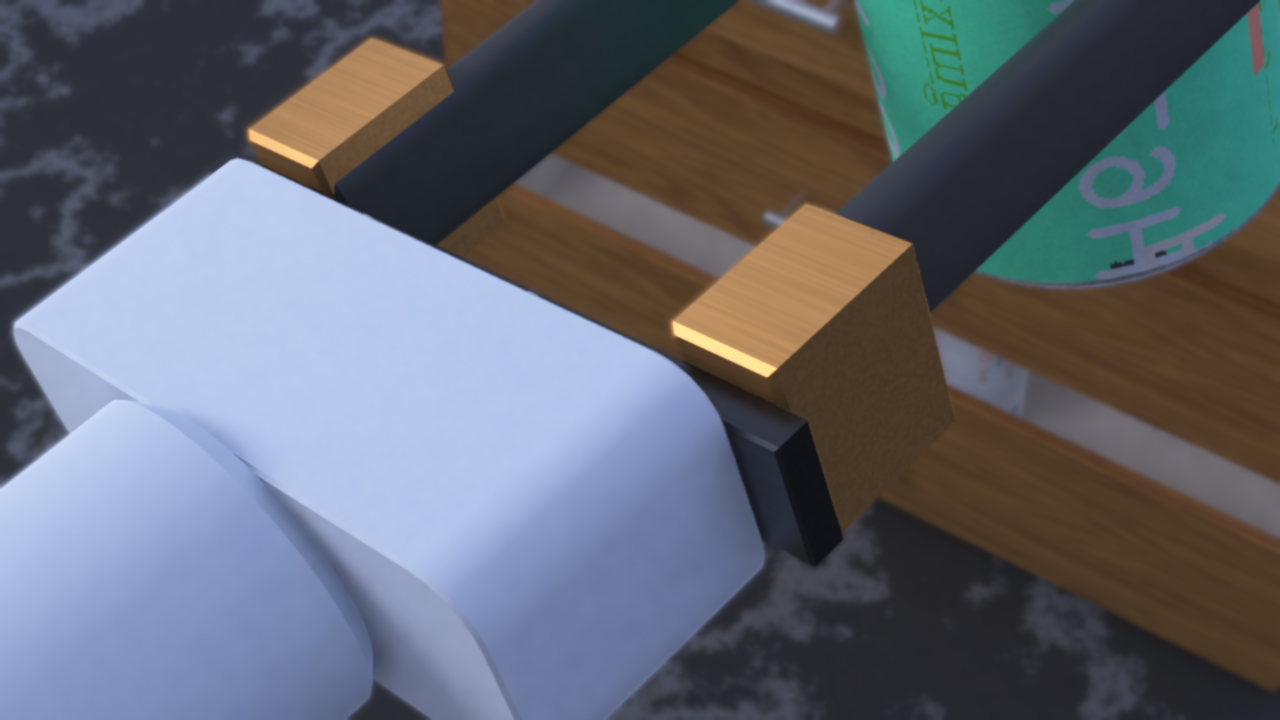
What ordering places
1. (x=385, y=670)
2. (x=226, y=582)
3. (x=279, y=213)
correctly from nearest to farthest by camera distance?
(x=226, y=582) → (x=385, y=670) → (x=279, y=213)

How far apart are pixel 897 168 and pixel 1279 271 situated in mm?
1110

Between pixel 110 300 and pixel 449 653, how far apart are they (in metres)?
0.077

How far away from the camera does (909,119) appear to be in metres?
0.358

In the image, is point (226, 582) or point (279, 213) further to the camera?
point (279, 213)

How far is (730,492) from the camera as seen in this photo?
263mm

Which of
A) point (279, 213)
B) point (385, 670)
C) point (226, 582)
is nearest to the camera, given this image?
point (226, 582)

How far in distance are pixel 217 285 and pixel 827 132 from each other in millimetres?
1222

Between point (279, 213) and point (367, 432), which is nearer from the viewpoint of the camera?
point (367, 432)

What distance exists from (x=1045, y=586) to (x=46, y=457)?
4.518 ft

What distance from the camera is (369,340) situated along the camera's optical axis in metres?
0.275

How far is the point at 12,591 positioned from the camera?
250mm

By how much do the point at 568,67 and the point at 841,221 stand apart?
0.081 m

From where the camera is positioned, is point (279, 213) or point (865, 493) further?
point (279, 213)

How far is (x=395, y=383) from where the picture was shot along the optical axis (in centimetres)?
26.7

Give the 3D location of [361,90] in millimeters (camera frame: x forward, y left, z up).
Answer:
(326, 40, 39)

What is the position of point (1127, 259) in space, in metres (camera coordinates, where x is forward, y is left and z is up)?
(0.357, -0.078, 0.016)

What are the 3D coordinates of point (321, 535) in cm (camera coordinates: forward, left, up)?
(25.9, 3.7, -2.0)

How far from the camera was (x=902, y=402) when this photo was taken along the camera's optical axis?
276mm

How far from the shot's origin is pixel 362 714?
59.87 inches

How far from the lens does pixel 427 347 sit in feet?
0.888

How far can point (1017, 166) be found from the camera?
0.970ft

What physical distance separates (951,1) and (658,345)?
134.9 cm
